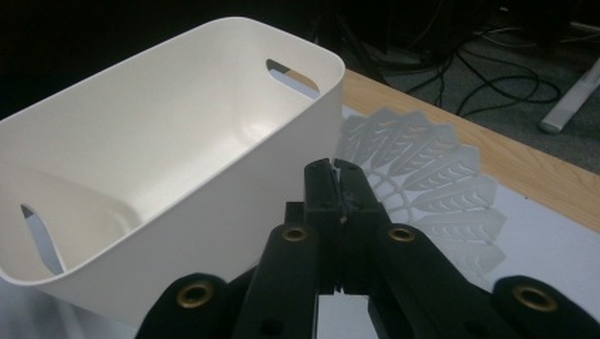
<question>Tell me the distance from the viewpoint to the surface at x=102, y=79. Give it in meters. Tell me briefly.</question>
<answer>Seen from the camera, the surface at x=102, y=79 lies at a depth of 0.280 m.</answer>
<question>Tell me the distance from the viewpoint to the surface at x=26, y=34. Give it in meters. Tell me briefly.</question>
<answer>Seen from the camera, the surface at x=26, y=34 lies at a depth of 0.866 m.</answer>
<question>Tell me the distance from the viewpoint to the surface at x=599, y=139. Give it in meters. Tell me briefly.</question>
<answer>Seen from the camera, the surface at x=599, y=139 lies at a depth of 1.135 m.</answer>
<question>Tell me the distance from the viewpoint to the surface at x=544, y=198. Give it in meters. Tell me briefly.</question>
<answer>Seen from the camera, the surface at x=544, y=198 lies at a depth of 0.333 m.</answer>
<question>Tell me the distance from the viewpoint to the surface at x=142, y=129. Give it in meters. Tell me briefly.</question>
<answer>Seen from the camera, the surface at x=142, y=129 lies at a depth of 0.329 m.</answer>
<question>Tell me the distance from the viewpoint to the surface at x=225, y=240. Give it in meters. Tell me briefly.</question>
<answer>Seen from the camera, the surface at x=225, y=240 lies at a depth of 0.233 m.</answer>
